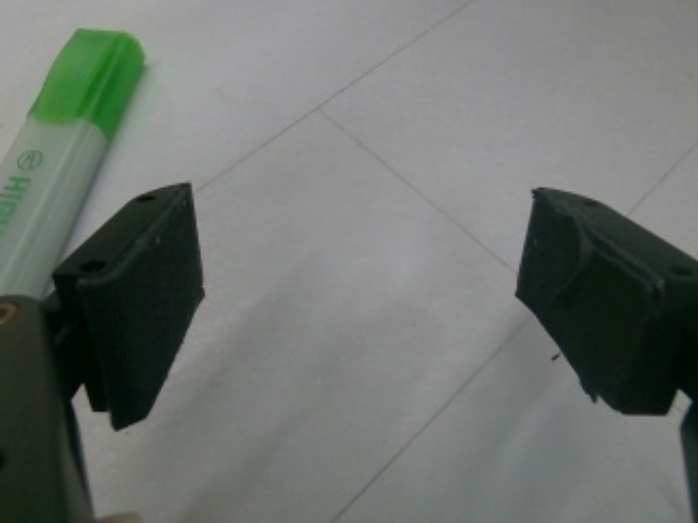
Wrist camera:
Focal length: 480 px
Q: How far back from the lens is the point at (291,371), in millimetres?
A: about 119 millimetres
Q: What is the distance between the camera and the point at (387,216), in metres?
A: about 0.140 metres
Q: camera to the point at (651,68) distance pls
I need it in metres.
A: about 0.164 metres
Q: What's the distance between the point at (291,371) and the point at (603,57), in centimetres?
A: about 15.0 centimetres
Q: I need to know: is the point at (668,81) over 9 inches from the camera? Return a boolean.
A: false
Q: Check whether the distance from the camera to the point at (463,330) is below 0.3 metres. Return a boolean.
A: true
